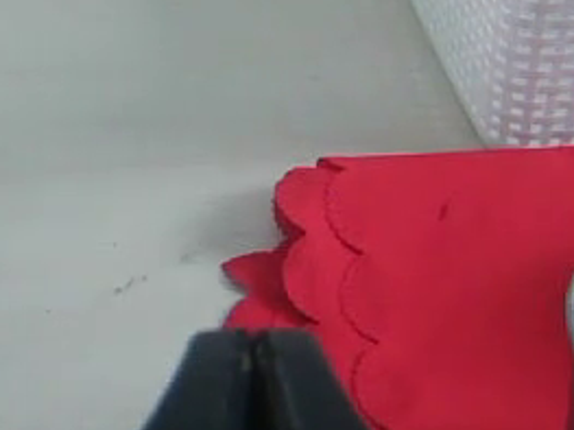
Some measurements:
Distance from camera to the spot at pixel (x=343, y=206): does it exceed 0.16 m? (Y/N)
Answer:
Y
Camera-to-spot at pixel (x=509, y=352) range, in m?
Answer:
About 0.36 m
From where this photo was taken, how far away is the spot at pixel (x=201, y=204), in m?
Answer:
About 0.42 m
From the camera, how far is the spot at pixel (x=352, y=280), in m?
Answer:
About 0.38 m
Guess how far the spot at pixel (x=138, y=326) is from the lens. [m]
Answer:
About 0.37 m
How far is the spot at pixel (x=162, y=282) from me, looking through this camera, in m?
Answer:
About 0.39 m
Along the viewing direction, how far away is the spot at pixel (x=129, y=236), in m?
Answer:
About 0.41 m
